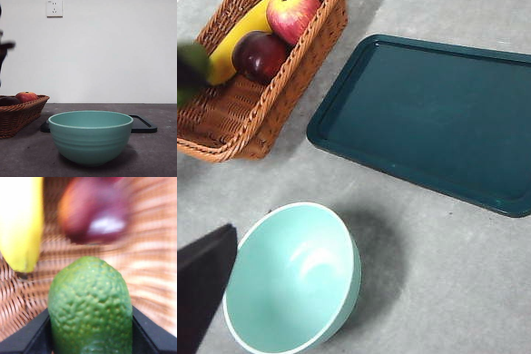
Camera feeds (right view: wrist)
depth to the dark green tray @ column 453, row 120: 16 inches.
